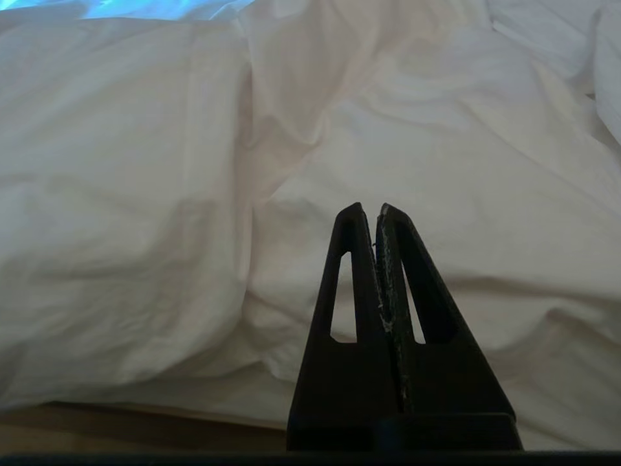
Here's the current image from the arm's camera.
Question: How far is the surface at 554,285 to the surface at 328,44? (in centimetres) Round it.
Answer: 28 cm

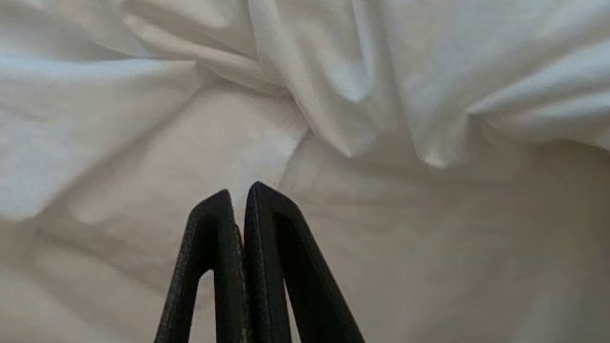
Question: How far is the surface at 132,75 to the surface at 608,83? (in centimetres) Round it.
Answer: 24 cm

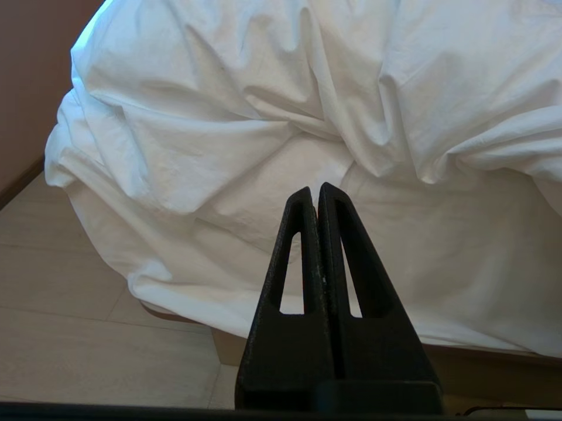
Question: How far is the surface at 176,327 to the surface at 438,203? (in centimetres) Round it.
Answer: 69 cm

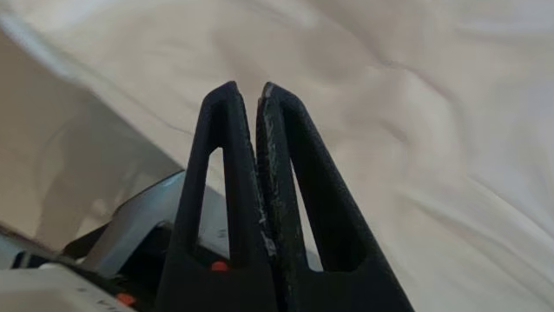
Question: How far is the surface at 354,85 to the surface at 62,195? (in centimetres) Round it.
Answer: 107 cm

